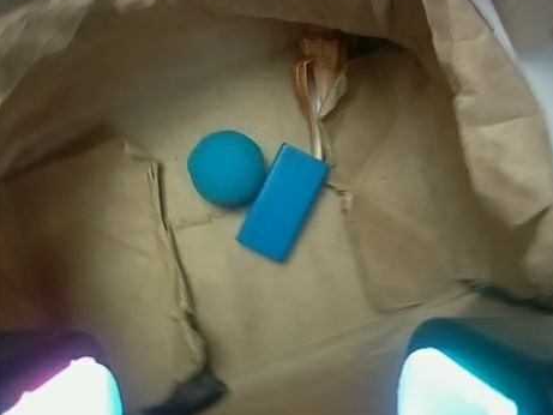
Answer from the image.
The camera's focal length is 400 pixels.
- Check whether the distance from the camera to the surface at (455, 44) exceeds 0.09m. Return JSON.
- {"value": true}
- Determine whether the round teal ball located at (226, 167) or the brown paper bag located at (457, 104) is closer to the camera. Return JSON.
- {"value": "brown paper bag"}
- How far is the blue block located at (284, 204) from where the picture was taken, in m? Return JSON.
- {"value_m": 0.220}
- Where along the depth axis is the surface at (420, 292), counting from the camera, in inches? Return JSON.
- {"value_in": 9.1}
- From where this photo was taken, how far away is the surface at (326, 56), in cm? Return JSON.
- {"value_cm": 21.6}
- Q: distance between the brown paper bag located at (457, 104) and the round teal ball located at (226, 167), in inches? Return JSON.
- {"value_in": 4.5}
